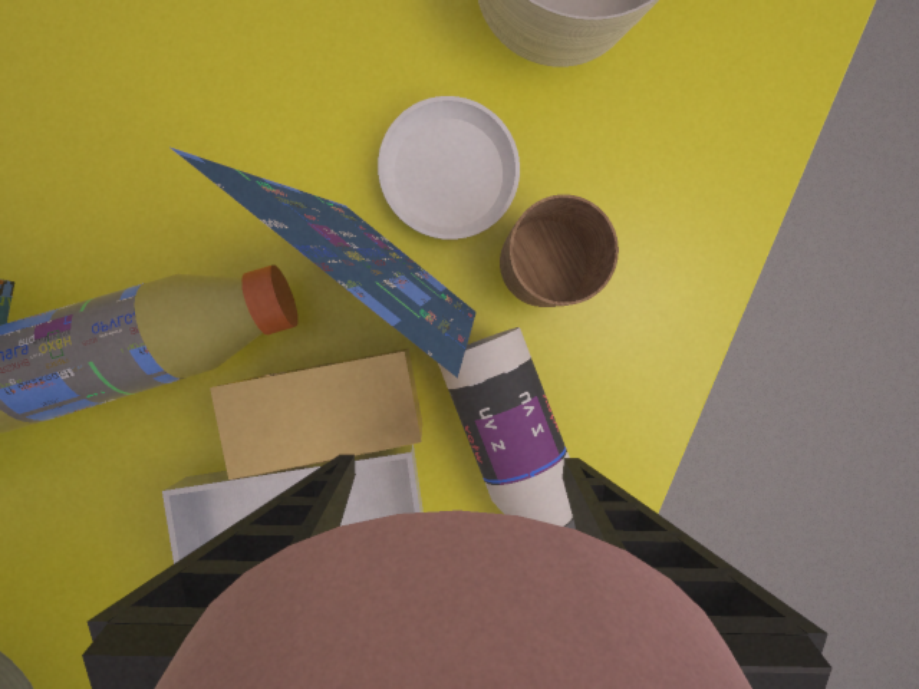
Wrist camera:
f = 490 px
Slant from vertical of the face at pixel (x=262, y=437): 90 deg
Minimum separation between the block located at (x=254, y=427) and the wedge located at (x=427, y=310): 9 mm
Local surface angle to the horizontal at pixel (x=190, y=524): 88 deg
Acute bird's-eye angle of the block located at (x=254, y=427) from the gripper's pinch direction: 11 deg
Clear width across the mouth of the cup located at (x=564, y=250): 46 mm
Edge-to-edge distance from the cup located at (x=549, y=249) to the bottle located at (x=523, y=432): 14 mm
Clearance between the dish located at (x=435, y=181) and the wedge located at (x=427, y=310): 13 mm
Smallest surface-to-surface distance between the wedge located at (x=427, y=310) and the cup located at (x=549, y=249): 21 mm
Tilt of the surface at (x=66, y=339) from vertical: 77 deg
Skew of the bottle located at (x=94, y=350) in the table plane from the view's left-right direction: 17 deg
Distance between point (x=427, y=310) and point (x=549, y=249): 114 mm
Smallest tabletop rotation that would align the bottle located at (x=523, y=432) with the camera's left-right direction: 69 deg
